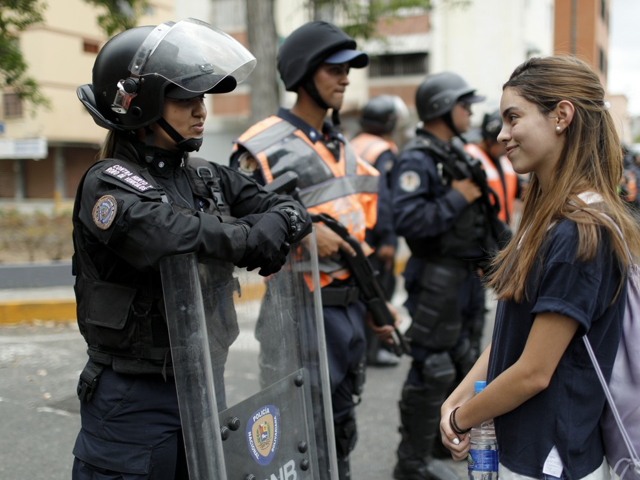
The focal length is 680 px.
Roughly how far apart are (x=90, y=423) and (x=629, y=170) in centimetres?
965

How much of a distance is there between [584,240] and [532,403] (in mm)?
417

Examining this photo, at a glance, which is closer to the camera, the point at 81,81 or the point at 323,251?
the point at 323,251

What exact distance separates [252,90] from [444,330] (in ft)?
17.7

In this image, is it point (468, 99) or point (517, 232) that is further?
point (468, 99)

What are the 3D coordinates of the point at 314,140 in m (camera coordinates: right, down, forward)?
(-0.02, -0.44, 2.96)

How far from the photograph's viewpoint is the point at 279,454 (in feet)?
6.54

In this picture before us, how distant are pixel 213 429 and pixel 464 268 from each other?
217 cm

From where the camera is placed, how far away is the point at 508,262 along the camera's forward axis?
1.74 metres

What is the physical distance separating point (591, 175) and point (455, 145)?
208cm

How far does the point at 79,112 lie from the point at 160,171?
24599 mm

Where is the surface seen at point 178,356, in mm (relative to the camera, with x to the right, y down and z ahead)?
(-356, 295, 1721)

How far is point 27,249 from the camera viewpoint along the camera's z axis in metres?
8.08

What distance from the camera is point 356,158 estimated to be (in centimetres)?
316

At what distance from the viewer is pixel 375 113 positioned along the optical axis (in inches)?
250

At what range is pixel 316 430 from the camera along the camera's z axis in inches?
85.3

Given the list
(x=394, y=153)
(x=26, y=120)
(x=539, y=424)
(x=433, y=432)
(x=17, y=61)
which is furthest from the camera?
(x=26, y=120)

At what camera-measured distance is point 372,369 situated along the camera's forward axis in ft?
18.5

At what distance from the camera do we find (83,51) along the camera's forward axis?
24266 mm

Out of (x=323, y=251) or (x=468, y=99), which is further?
(x=468, y=99)

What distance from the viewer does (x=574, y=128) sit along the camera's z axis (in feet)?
5.35

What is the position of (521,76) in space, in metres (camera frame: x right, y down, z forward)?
(0.51, -0.41, 1.71)

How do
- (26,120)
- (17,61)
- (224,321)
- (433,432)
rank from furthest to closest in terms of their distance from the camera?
(26,120) → (17,61) → (433,432) → (224,321)
